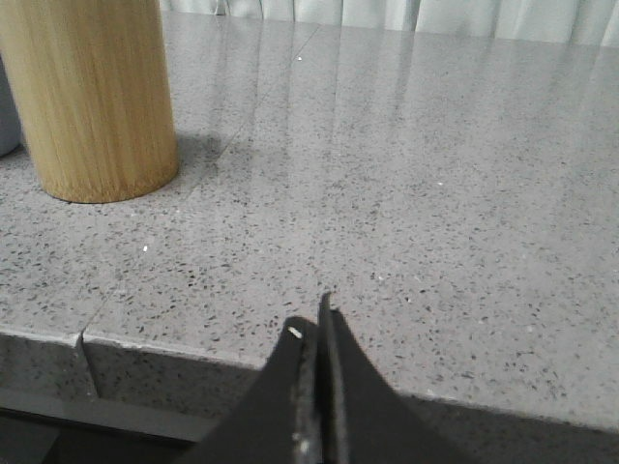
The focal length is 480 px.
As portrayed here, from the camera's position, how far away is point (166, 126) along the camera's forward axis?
0.910ft

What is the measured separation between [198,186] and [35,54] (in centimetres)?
10.6

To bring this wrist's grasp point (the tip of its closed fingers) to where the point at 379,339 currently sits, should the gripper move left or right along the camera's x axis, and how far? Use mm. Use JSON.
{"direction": "right", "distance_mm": 26}

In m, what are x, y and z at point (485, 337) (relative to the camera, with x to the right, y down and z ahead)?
(0.073, 0.048, 0.196)

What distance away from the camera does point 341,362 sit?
8.8 centimetres

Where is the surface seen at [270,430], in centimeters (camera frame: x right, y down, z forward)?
(-0.5, 3.0, 6.9)

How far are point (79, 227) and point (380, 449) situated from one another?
227mm

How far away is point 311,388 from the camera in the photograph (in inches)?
3.43

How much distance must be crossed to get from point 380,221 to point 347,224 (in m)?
0.019

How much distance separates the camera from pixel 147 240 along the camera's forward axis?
9.54 inches

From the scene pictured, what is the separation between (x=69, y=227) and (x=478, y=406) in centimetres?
20.9

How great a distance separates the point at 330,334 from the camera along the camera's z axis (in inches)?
3.92

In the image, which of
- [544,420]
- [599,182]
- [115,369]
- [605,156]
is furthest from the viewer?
[605,156]

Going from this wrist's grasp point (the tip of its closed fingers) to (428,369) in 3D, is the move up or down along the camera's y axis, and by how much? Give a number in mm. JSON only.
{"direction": "down", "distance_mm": 24}

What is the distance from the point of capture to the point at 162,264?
0.743ft

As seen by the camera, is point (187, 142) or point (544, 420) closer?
point (544, 420)

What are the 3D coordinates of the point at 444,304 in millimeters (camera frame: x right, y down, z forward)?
(61, 37, 212)

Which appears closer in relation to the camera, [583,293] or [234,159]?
[583,293]

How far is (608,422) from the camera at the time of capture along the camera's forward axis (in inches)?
6.52

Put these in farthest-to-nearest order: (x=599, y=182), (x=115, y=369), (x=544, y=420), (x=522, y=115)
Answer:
(x=522, y=115) → (x=599, y=182) → (x=115, y=369) → (x=544, y=420)

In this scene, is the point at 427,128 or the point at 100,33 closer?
the point at 100,33

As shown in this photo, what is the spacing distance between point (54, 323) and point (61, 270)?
35mm

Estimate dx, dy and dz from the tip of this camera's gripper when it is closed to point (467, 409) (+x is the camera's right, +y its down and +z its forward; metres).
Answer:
(0.054, 0.035, 0.053)

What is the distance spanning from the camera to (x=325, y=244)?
24.6 cm

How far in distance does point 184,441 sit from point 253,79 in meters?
0.357

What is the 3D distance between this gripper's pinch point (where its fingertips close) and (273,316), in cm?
8.6

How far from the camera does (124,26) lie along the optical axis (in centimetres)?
23.5
